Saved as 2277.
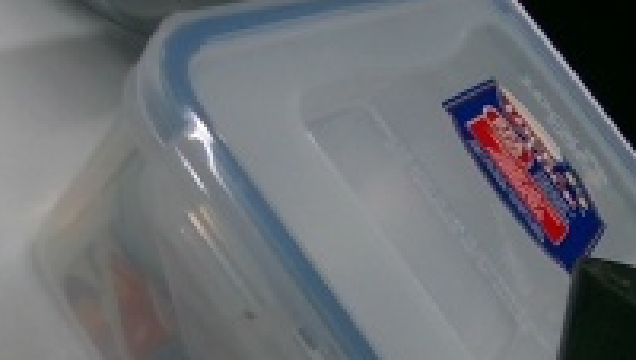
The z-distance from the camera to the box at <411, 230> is 0.136m.
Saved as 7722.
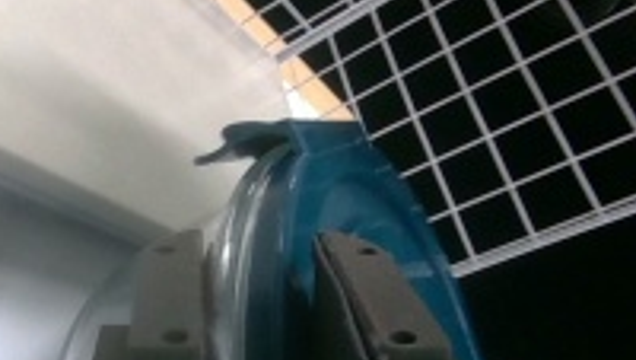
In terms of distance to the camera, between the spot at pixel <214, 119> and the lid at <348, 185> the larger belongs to the spot at pixel <214, 119>.
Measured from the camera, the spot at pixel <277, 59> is 0.392m away.
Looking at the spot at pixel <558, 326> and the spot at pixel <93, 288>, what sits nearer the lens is the spot at pixel <93, 288>.
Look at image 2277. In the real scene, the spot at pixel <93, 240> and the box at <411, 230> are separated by 0.063m, point to point.
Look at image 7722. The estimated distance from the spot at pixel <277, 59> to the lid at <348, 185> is 0.226m.
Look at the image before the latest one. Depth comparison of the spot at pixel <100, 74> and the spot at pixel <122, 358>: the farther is the spot at pixel <100, 74>.
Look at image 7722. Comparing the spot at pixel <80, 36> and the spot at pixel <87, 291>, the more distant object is the spot at pixel <80, 36>.
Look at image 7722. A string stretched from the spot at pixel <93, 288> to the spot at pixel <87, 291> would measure 0.002m.
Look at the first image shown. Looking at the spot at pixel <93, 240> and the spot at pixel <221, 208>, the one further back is the spot at pixel <93, 240>.
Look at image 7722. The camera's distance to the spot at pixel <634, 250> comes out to 1.186m.
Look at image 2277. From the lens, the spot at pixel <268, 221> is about 0.107m away.
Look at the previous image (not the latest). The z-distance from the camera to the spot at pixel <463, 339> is 0.128m.
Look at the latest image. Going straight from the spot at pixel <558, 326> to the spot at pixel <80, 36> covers 1.120m.
